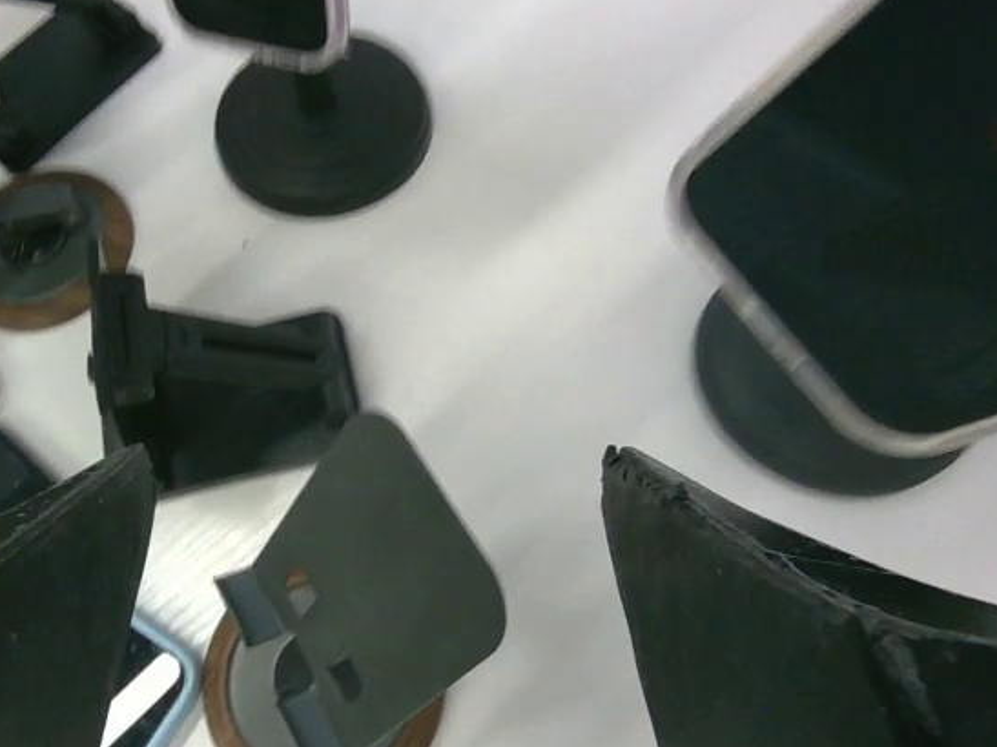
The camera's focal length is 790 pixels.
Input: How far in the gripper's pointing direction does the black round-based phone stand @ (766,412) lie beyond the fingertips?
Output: Still 10.7 centimetres.
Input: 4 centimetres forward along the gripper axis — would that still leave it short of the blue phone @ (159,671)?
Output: No.
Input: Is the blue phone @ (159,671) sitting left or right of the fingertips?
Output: Easy: left.
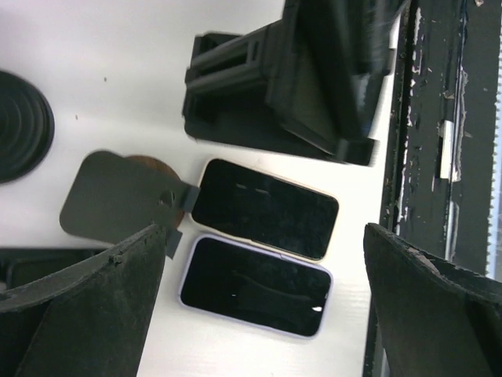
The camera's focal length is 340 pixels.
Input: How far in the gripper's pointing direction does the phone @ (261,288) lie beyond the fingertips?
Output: Still 5.9 centimetres.
